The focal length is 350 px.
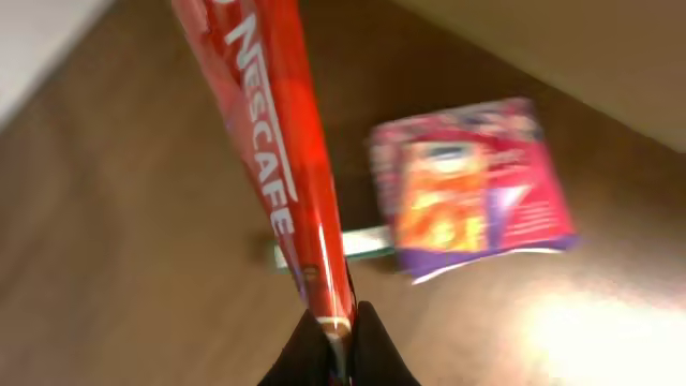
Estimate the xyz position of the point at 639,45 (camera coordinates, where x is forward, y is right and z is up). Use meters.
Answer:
(0.279, 0.242, 0.118)

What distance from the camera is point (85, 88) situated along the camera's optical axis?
0.332 metres

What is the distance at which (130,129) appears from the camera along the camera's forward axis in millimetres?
324

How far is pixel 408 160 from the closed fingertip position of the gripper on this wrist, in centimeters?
19.3

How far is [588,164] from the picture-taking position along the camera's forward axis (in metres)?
0.326

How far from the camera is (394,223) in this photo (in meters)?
0.259

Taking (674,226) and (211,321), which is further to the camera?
(674,226)

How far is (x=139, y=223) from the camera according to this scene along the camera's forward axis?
0.306m

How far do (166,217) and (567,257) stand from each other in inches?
14.09

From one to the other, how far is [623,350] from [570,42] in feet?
0.885

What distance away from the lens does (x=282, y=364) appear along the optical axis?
0.061 metres

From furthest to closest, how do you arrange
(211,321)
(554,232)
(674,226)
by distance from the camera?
(674,226) → (211,321) → (554,232)

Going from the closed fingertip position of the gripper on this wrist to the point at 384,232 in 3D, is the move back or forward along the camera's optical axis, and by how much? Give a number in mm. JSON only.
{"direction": "forward", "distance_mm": 182}

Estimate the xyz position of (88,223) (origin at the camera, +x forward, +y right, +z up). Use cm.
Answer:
(30.5, -22.2, -2.8)

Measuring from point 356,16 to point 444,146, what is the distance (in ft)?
0.582

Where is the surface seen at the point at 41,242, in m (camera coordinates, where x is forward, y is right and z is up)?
(0.301, -0.261, -0.045)

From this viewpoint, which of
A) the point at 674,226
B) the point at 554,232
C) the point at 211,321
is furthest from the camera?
the point at 674,226

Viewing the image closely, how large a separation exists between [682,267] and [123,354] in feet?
1.599

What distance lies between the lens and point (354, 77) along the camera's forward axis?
0.339 meters

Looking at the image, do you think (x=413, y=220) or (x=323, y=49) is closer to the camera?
(x=413, y=220)

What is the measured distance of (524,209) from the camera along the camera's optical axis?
0.259 meters

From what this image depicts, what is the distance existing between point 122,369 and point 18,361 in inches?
3.30

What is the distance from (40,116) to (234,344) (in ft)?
0.922

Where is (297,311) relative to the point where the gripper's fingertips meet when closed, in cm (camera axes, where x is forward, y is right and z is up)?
(19.8, -3.6, -6.6)

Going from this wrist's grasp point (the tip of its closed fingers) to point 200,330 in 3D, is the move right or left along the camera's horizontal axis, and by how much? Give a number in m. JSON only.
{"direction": "left", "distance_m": 0.115}

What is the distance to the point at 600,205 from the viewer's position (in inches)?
12.49

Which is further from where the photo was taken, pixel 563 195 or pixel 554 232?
pixel 563 195
